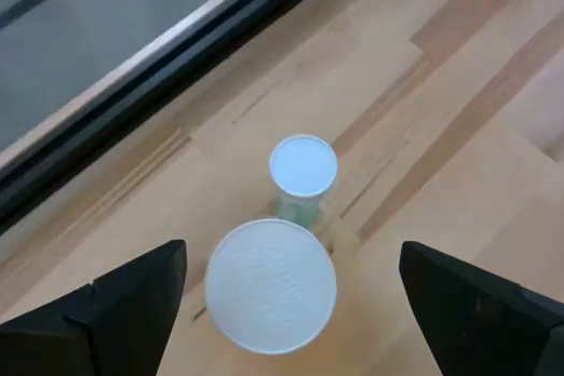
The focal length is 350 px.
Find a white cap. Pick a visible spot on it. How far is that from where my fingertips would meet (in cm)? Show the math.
Where the fingertips would meet: at (301, 258), depth ≈ 11.0 cm
White cap: at (270, 269), depth ≈ 11.7 cm
Forward = object depth - fingertip depth = 11.7 - 11.0 = 0.7 cm
Right of the fingertips ≈ -1.0 cm
Down from the fingertips ≈ 0.5 cm
Total distance = √(forward² + right² + down²) = √(0.7² + (-1.0)² + 0.5²) = 1.3 cm
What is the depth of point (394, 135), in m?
0.210
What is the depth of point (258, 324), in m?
0.110
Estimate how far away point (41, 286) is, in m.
0.189
